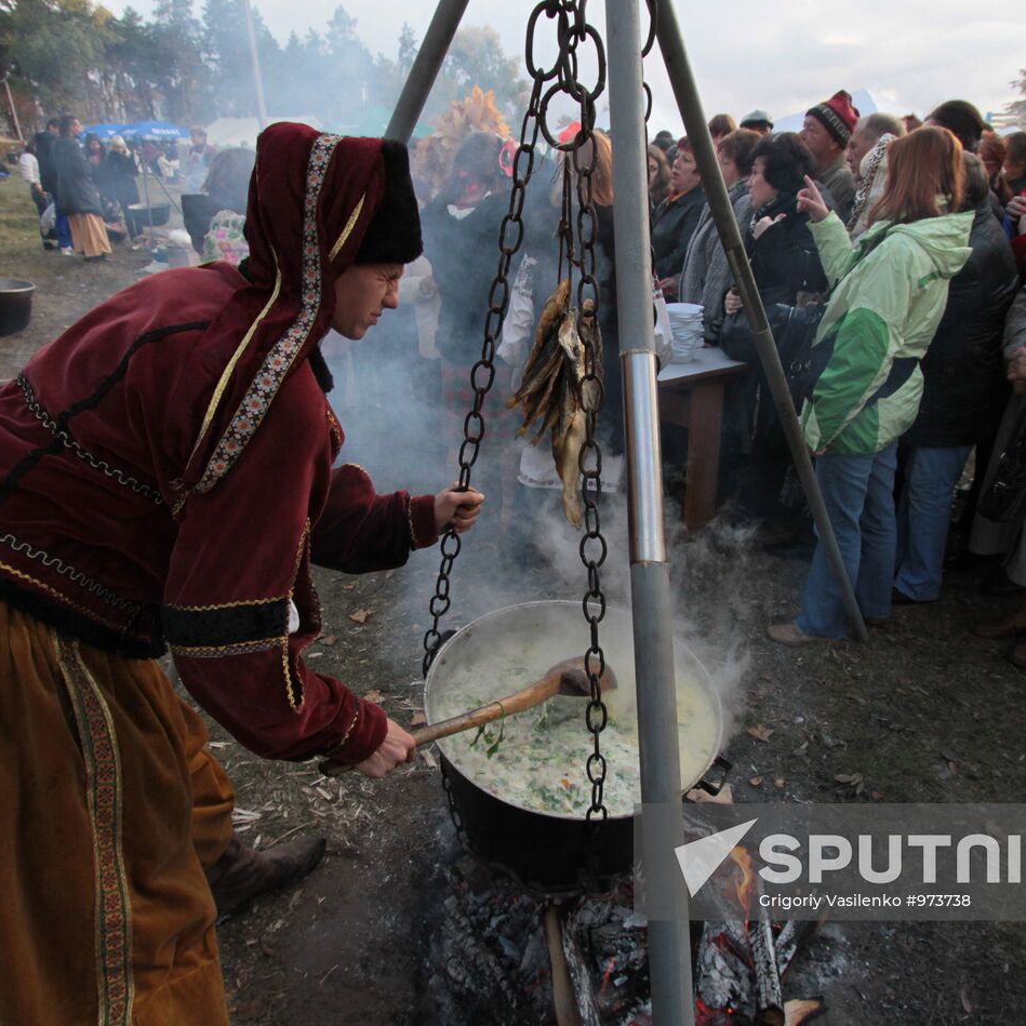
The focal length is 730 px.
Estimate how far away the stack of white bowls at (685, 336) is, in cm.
451.6
